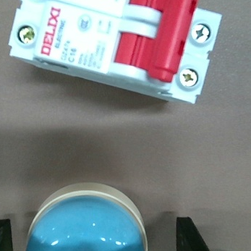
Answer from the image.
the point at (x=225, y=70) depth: 0.15 meters
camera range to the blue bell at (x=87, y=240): 0.12 meters
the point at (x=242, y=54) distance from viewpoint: 0.15 meters
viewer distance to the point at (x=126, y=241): 0.13 meters
